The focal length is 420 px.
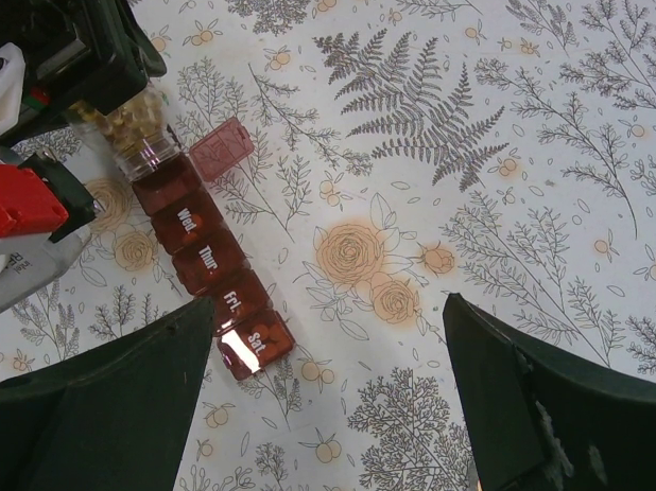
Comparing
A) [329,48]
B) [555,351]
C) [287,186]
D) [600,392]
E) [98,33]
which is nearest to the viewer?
[600,392]

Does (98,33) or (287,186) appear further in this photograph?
(287,186)

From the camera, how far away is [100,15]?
149 millimetres

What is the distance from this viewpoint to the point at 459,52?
0.302 meters

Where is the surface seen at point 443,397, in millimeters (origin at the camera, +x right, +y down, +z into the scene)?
(69, 91, 247)

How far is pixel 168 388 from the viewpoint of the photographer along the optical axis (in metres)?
0.108

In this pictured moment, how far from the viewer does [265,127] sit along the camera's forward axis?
29.2 centimetres

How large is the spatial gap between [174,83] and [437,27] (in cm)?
19.7

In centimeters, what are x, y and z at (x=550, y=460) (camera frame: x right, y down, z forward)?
(4.2, 4.1, 7.7)

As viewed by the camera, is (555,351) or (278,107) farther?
(278,107)

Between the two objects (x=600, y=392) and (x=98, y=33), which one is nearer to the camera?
(x=600, y=392)

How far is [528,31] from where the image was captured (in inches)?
11.98

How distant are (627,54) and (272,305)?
1.009 feet

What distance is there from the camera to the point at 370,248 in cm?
27.0

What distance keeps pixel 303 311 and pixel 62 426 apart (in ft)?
0.649

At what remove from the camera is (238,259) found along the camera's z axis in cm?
24.8

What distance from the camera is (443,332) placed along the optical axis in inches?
10.06

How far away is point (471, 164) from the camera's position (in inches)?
11.06

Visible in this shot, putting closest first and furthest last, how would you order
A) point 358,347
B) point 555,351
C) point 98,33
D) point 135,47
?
point 555,351, point 98,33, point 135,47, point 358,347

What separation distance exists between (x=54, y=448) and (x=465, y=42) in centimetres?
33.1

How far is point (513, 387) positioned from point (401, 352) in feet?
0.540

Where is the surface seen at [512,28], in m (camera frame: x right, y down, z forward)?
(0.136, -0.160, 0.305)

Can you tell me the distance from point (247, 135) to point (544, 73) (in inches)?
8.43
